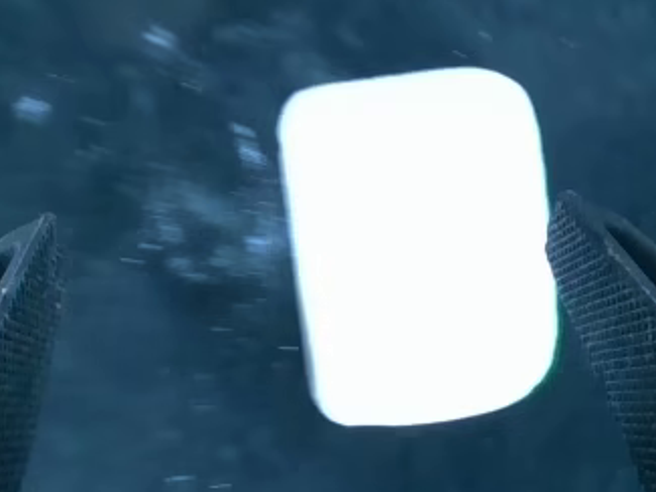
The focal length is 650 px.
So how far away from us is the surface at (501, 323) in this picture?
Estimated at 16.3 cm.
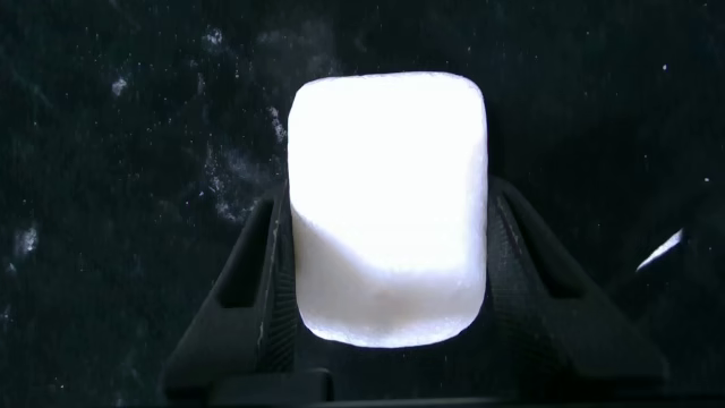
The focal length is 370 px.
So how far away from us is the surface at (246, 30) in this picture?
Estimated at 12.5 cm.
